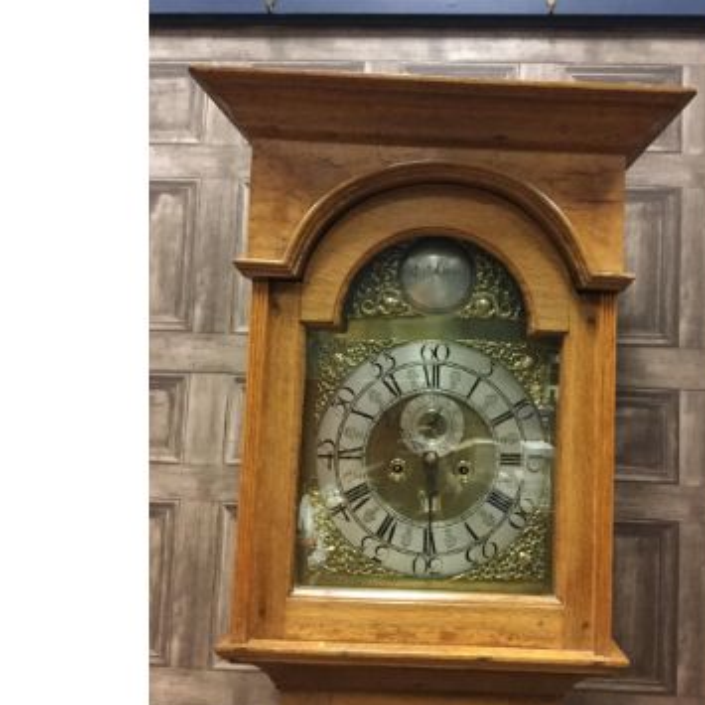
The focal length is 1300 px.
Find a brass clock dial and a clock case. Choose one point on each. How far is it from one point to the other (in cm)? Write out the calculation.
Brass clock dial: at (429, 429), depth ≈ 159.1 cm
Clock case: at (304, 275), depth ≈ 157.2 cm
Difference across the image ≈ 24.2 cm
Depth difference = 159.1 - 157.2 = 1.9 cm
Straight-line distance = √(difference across the image² + depth difference²) = √(24.2² + 1.9²) = 24.3 cm
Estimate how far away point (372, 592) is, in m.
1.561
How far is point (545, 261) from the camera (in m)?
1.577
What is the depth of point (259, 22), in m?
1.886
